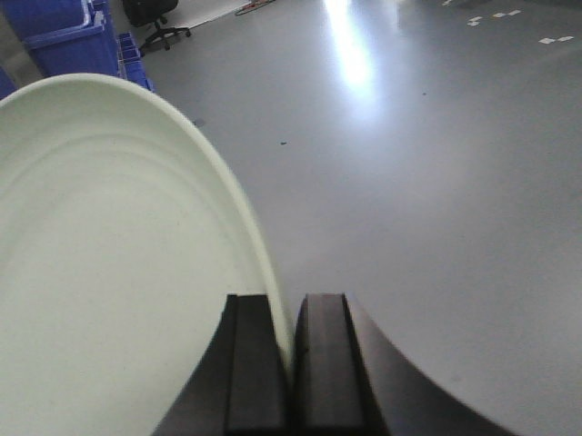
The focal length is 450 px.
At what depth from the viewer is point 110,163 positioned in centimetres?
17.1

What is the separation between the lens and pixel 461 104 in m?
2.030

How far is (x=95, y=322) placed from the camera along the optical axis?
16.9 cm

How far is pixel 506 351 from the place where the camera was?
1.064 metres

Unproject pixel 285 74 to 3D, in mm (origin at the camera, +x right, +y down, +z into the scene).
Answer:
(-34, -865, 3126)

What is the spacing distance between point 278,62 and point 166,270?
11.210 feet

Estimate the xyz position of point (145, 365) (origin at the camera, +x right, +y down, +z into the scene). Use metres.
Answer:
(-0.050, 0.058, 0.158)

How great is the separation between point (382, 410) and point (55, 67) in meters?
1.162

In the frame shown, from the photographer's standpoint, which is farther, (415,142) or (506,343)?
(415,142)

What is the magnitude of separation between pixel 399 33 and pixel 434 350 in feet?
7.958

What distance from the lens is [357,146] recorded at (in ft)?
6.696

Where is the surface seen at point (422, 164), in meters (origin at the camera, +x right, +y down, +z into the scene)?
(0.516, -0.138, 1.767)

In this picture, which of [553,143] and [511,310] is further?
[553,143]

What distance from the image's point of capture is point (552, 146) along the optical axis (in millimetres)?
1590

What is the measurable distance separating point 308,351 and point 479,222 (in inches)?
56.88

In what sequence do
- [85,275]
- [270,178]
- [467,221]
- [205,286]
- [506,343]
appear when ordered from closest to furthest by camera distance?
[205,286]
[85,275]
[506,343]
[467,221]
[270,178]

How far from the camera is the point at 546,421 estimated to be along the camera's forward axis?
923 mm

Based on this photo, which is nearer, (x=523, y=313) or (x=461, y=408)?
(x=461, y=408)

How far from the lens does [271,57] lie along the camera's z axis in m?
3.547

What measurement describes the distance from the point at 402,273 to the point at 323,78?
1.793 meters

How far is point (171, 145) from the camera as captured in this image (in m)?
0.151

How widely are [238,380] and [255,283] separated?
0.163 ft

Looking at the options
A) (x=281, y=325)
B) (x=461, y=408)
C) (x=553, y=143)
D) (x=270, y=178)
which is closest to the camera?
(x=461, y=408)
